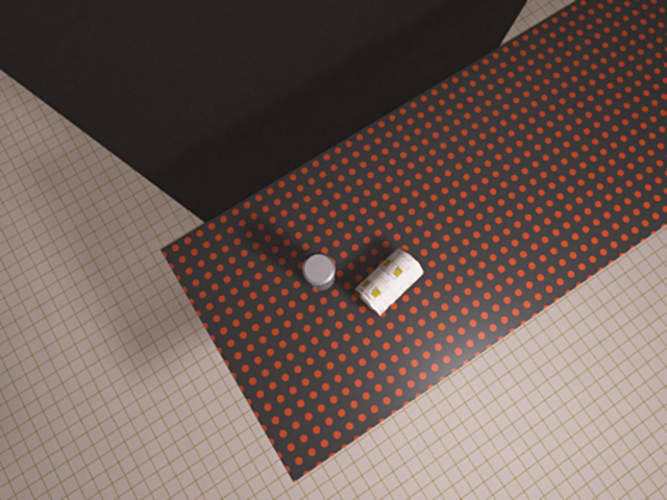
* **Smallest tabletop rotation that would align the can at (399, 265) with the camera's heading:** 46°
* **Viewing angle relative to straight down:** 10°
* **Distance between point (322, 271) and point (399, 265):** 15.5 centimeters
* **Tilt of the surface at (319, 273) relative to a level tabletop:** 0°
